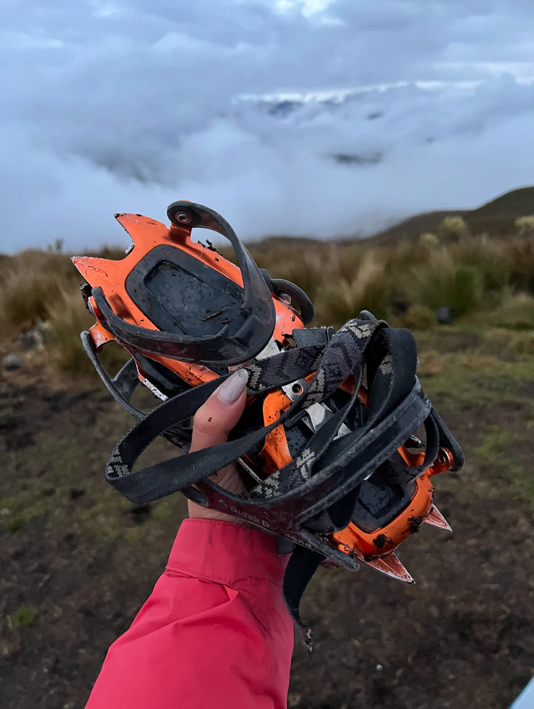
[INFO] 3D dist the red sleeve cuff at (x=226, y=553) to the crampon spike at (x=392, y=567): 11 centimeters.
[INFO] depth of the crampon spike at (x=392, y=567): 42 centimeters.
